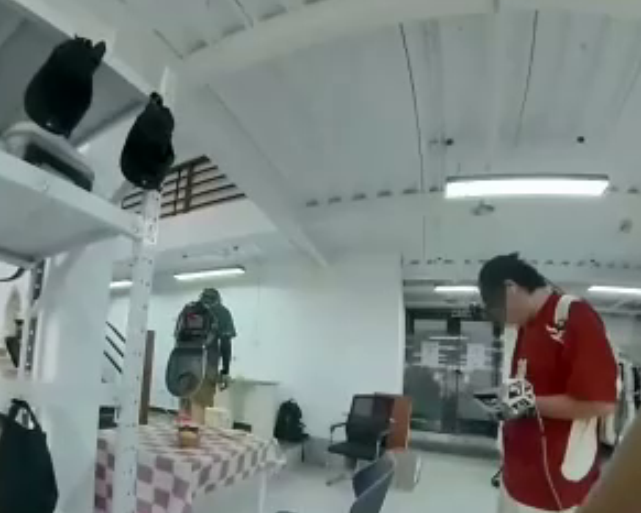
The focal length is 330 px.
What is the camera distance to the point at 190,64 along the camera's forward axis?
6.171 ft

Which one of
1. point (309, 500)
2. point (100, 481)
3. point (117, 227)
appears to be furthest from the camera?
point (309, 500)

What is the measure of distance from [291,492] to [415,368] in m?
2.999

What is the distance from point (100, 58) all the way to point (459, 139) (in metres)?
2.576

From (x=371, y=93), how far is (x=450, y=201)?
1437 millimetres

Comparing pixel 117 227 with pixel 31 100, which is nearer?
pixel 31 100

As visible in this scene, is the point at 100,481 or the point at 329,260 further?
the point at 329,260

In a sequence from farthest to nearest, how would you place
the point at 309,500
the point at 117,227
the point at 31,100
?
the point at 309,500, the point at 117,227, the point at 31,100

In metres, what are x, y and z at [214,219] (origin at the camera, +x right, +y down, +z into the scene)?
(-1.229, -0.490, 4.000)

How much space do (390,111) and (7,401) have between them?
8.654 feet

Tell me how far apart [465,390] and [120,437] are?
529.4cm

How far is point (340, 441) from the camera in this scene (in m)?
3.687

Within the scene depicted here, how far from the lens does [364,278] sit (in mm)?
4574

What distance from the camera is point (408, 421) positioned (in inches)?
140.94

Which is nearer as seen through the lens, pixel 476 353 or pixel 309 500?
pixel 309 500

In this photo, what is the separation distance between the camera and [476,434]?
466.1 cm

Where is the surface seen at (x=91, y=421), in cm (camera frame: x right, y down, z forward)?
(-80.1, 57.4, 89.4)

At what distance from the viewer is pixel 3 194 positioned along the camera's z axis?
49.8 centimetres

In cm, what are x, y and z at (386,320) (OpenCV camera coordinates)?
(84.0, 76.4, 433.7)

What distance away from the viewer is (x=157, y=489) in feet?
2.746

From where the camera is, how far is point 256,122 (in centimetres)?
252.3

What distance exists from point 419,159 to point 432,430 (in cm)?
381.0

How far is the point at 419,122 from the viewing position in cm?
254.5
